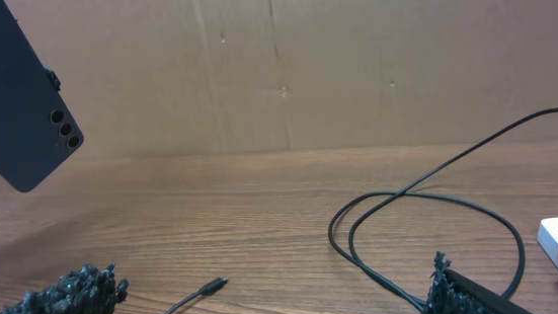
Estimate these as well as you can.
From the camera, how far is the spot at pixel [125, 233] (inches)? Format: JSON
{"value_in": 18.7}
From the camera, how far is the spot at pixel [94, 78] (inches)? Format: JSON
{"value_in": 28.0}
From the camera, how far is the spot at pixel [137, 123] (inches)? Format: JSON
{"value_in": 28.8}
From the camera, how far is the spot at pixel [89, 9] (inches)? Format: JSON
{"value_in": 25.5}
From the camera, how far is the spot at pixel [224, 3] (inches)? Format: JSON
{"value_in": 22.9}
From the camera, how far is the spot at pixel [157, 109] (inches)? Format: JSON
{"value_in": 27.8}
